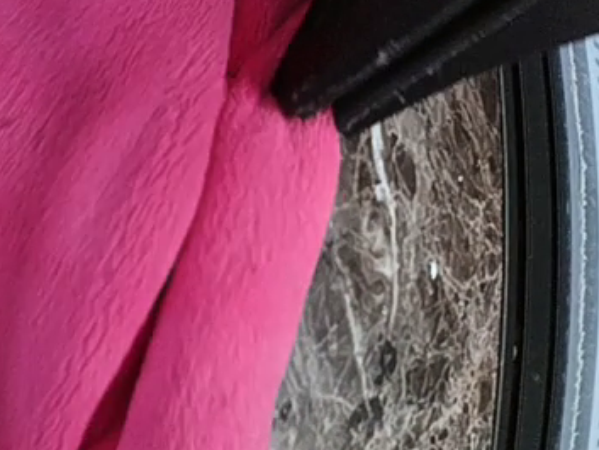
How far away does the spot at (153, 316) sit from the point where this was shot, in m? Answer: 0.096 metres
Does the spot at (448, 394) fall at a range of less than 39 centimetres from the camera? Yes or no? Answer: Yes
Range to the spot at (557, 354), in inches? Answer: 9.1 inches
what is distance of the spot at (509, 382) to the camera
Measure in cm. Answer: 20.4 centimetres
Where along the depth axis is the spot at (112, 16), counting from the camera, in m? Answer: 0.096 metres
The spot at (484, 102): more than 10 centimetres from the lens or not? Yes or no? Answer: Yes
